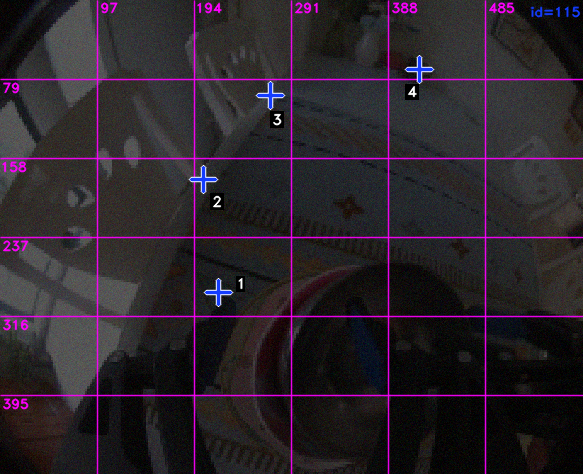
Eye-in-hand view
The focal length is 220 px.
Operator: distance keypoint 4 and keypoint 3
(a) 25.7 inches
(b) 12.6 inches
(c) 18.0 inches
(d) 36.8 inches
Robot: a
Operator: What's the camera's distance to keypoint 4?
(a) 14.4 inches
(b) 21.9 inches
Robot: b
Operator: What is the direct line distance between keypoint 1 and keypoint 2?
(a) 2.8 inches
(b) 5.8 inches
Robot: b
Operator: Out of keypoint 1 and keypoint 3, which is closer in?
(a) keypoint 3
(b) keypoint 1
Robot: b
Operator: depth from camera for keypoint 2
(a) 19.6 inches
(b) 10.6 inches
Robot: b
